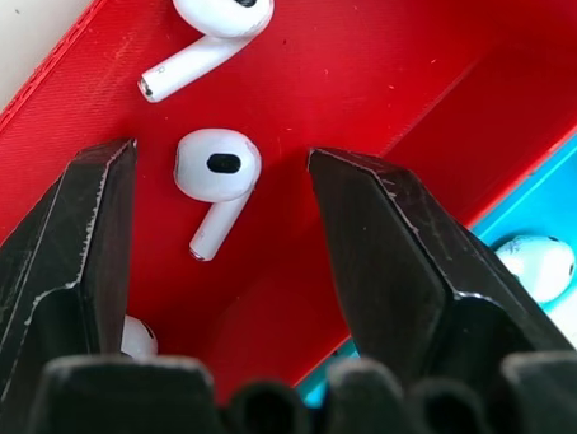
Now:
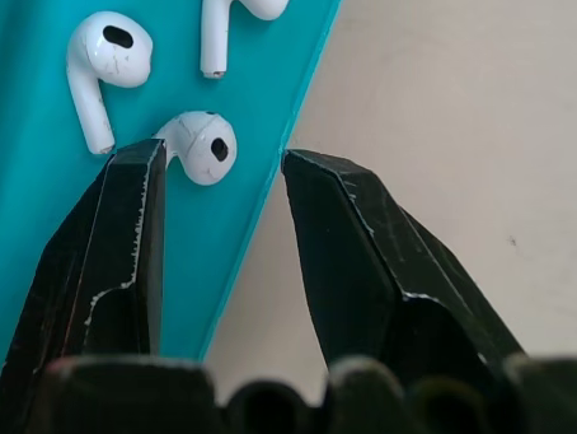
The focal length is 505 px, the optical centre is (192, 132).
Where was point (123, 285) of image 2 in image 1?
on the gripper
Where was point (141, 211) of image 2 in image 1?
on the gripper
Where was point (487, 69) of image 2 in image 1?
out of view
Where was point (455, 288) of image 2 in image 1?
on the gripper
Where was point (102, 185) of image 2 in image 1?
on the gripper
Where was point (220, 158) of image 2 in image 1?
moved
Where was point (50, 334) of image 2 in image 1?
on the gripper
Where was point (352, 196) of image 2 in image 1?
on the gripper
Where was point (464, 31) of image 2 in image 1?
out of view
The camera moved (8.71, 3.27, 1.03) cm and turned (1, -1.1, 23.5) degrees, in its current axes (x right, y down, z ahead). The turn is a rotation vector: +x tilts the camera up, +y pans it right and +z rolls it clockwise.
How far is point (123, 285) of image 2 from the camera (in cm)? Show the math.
In image 1: it moves with the camera, so can't triangulate
Estimated depth ≈ 6.0 cm
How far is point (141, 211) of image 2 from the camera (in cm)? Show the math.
In image 1: it moves with the camera, so can't triangulate
Estimated depth ≈ 6.9 cm
